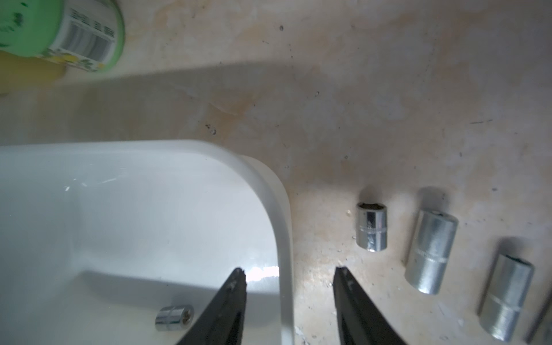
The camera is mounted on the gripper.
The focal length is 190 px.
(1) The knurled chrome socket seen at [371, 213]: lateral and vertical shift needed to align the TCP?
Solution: Right by 54 mm, up by 10 mm.
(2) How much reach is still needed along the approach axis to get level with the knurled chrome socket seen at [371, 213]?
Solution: Around 35 mm.
